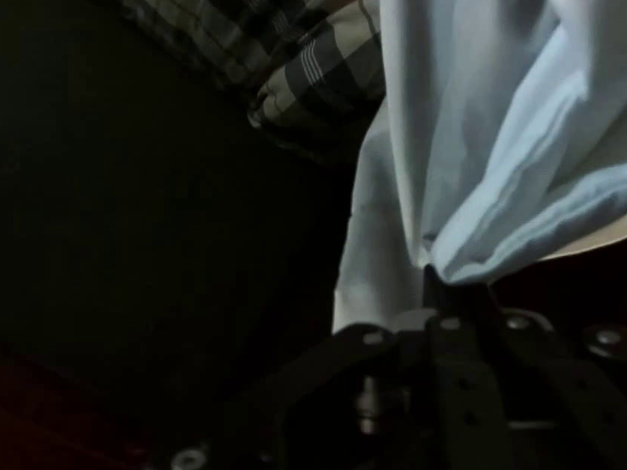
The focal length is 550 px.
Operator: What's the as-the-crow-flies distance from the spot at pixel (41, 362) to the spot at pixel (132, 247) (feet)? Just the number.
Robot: 1
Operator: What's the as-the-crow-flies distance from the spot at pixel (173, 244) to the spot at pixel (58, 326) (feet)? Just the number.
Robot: 1
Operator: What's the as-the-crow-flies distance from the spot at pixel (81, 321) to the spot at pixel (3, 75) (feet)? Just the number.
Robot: 2
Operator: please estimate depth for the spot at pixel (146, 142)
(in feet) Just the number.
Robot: 4
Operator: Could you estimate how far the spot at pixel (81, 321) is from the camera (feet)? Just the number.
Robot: 4
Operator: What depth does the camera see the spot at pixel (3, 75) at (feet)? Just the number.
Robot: 4
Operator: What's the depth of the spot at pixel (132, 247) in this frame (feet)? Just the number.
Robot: 4
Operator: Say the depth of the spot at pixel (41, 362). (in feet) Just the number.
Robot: 4
